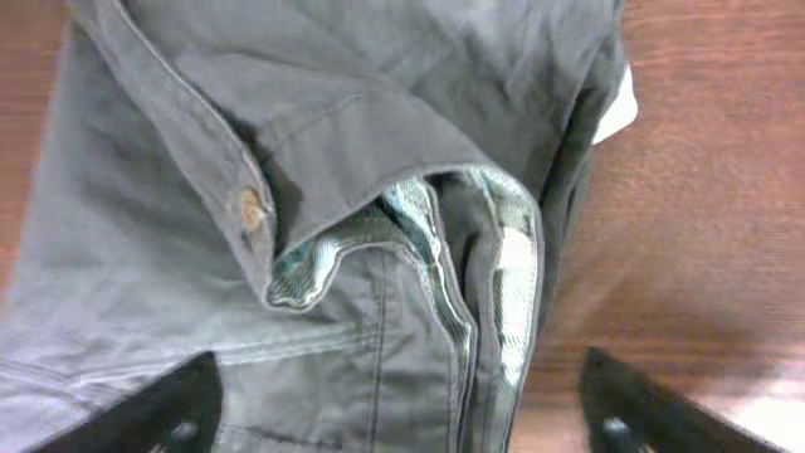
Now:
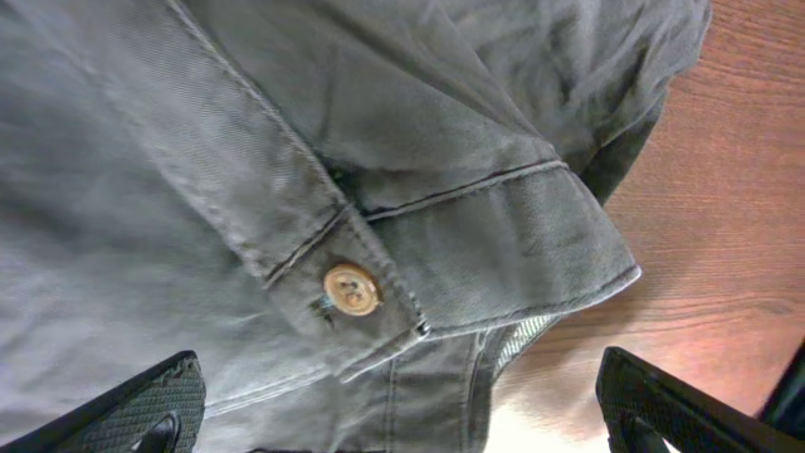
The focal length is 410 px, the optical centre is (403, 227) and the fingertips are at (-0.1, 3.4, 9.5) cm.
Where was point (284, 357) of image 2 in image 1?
[259, 320]
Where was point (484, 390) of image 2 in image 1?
[485, 406]
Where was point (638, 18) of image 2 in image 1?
[528, 12]
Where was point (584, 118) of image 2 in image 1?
[534, 110]
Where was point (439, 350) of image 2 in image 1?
[415, 341]
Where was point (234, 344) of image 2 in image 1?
[222, 301]
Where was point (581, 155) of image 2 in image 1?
[549, 144]
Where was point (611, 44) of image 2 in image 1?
[518, 40]
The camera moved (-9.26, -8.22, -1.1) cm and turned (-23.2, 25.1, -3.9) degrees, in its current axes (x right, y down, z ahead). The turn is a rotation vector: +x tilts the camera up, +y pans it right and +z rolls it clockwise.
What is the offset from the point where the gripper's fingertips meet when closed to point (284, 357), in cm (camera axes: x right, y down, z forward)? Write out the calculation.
Match in image 1: (259, 320)
Lens distortion: small
Without the rotation = (259, 320) rotated by (23.2, -25.1, 3.9) degrees = (-1, 130)
Shift in x = -1 - 284 = -285 px
Pixels from centre = -1 - 403 = -404 px
Depth = (focal length × move right - pixels from centre × move ahead) / shift = (410 × (-9.26) - (-404) × (-1.1)) / (-285) = (-3796.6 - 444.4) / (-285) = -4241 / (-285) = 14.9 cm
Right of the camera = (x - centre x) × depth / focal length = (284 - 403) × 14.9 / 410 = -4.3 cm
Down from the camera = (y - centre y) × depth / focal length = (357 - 227) × 14.9 / 410 = 4.7 cm
From the fingertips = (right, down, depth) - fingertips = (-4.3, 4.7, 14.9) - (-0.1, 3.4, 9.5) = (-4.2, 1.3, 5.4) cm
If I closed now, would that point be between the fingertips? no
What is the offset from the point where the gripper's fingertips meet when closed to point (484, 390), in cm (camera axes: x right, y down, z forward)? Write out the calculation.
Match in image 1: (485, 406)
Lens distortion: small
Without the rotation = (485, 406) rotated by (23.2, -25.1, 3.9) degrees = (295, 227)
Shift in x = 295 - 484 = -189 px
Pixels from centre = 295 - 403 = -108 px
Depth = (focal length × move right - pixels from centre × move ahead) / shift = (410 × (-9.26) - (-108) × (-1.1)) / (-189) = (-3796.6 - 118.8) / (-189) = -3915.4 / (-189) = 20.7 cm
Right of the camera = (x - centre x) × depth / focal length = (484 - 403) × 20.7 / 410 = 4.1 cm
Down from the camera = (y - centre y) × depth / focal length = (390 - 227) × 20.7 / 410 = 8.2 cm
From the fingertips = (right, down, depth) - fingertips = (4.1, 8.2, 20.7) - (-0.1, 3.4, 9.5) = (4.2, 4.8, 11.2) cm
If I closed now, would that point be between the fingertips? no
